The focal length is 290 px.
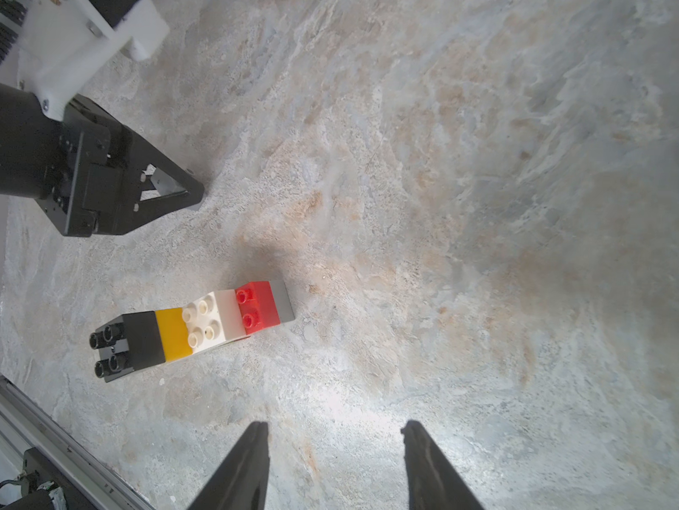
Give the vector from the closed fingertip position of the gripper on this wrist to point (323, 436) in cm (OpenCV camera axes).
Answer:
(-1.1, 7.4, 12.0)

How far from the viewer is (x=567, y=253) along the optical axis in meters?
0.158

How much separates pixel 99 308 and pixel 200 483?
233 mm

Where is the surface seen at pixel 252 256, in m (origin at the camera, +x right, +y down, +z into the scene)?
(-0.076, 0.002, 0.247)

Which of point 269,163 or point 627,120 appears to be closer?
point 627,120

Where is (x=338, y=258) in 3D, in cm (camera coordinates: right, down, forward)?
(-0.2, 0.3, 21.4)

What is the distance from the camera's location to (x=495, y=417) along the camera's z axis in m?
0.167

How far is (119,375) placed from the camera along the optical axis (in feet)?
0.535

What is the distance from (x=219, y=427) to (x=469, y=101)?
314mm

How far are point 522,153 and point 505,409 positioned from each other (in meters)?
0.138

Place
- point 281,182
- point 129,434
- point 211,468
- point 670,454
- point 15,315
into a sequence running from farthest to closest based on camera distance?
1. point 15,315
2. point 129,434
3. point 211,468
4. point 281,182
5. point 670,454

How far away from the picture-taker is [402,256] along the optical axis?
0.637 ft

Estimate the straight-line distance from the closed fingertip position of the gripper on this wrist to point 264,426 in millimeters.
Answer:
24

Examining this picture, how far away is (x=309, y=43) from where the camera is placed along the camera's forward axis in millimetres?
232

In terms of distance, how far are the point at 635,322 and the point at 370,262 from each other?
0.142 m

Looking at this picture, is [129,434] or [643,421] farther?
[129,434]

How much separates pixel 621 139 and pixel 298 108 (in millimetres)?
201

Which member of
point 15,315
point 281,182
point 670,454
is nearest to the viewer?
point 670,454

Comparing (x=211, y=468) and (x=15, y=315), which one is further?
(x=15, y=315)

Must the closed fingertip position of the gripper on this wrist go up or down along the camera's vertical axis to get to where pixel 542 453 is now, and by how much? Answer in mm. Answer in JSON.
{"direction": "down", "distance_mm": 48}

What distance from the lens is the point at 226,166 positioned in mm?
264

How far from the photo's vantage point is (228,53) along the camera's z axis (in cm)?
26.7

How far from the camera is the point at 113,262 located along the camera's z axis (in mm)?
335

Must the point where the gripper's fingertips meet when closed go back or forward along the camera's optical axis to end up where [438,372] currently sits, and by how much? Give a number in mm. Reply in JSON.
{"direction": "forward", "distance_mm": 89}

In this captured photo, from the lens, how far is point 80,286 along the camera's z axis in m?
0.366

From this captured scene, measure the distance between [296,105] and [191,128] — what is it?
12.2 centimetres

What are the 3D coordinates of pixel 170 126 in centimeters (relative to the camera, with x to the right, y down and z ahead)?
(-17.5, -12.3, 29.8)
